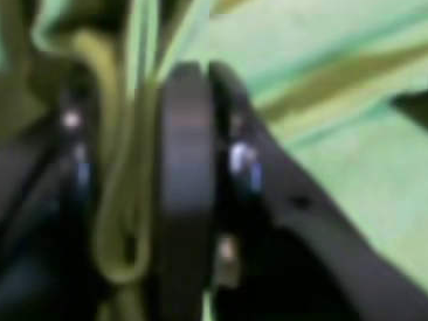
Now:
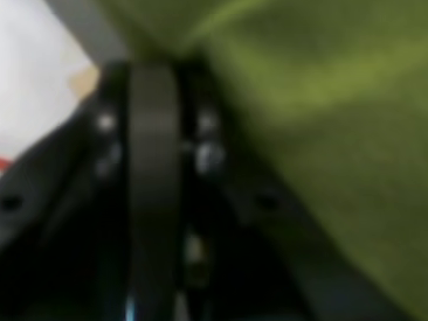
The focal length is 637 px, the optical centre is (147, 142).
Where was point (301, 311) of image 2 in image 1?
on the gripper
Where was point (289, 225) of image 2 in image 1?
on the gripper
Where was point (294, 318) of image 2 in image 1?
on the gripper
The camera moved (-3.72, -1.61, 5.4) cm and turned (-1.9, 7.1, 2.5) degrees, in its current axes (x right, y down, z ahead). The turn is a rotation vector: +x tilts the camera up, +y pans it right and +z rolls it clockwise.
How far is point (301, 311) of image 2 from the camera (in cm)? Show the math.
In image 1: it moves with the camera, so can't triangulate
Estimated depth: about 7.2 cm
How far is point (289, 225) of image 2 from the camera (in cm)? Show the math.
In image 1: it moves with the camera, so can't triangulate
Estimated depth: about 8.3 cm
